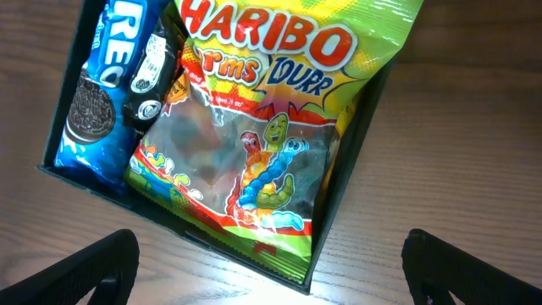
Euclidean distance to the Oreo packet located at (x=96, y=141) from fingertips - 0.145 m.
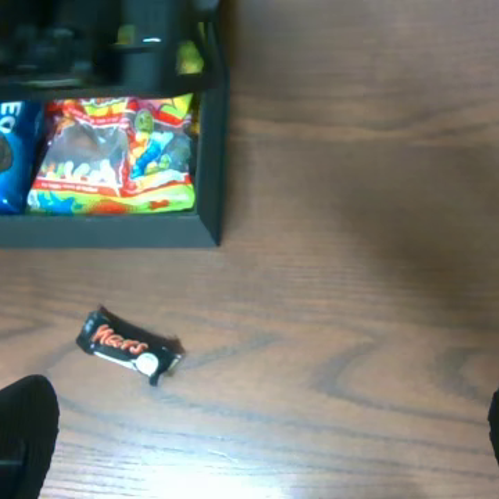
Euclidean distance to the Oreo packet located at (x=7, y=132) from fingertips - 0.344 m.
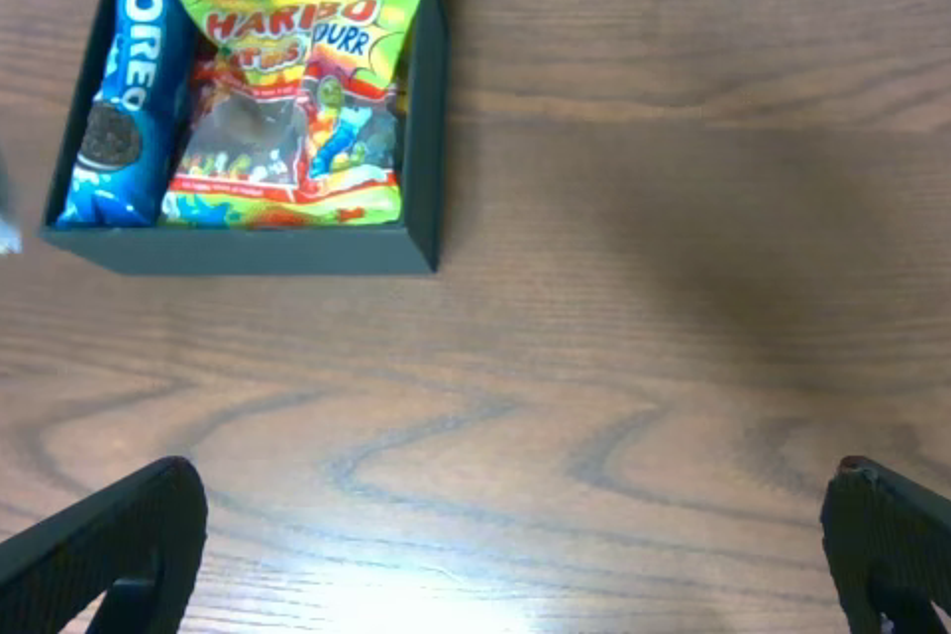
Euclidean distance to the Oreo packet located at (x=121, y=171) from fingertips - 0.326 m.
